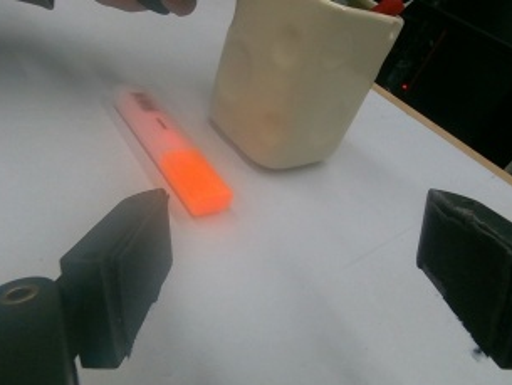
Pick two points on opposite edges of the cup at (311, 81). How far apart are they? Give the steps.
True span ~ 9.7 cm
Opposite edges: (225, 38), (360, 106)
Span in pixels = sqrt((360 - 225)**2 + (106 - 38)**2) = 151 px
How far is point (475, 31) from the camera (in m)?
0.986
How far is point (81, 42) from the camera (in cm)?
29.6
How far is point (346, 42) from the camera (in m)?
0.192
